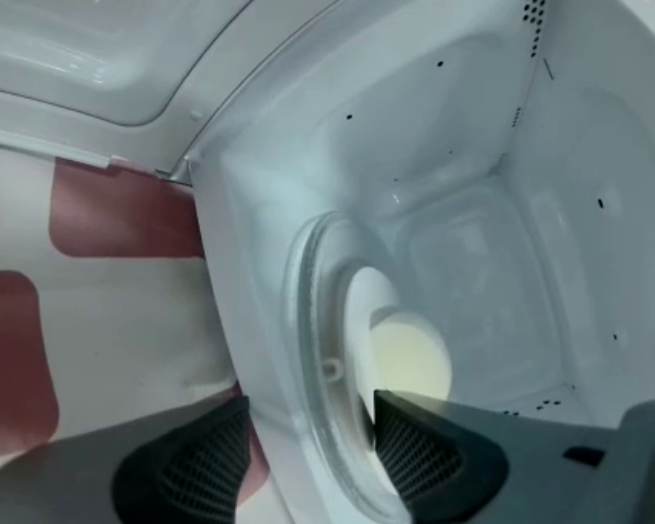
Of pixel [386, 242] and pixel [362, 457], nearest the camera position is pixel [362, 457].
From the viewpoint of this photo, pixel [163, 384] is 3.2 in away.
Pixel [279, 303] sits 3.9 in from the camera.
Between pixel [508, 352] and pixel [220, 411], the one closer to the camera is pixel [220, 411].
Pixel [362, 457] and pixel [386, 242] are 9.7 in apart.
From the lens, pixel [379, 398] is about 3.3 in away.
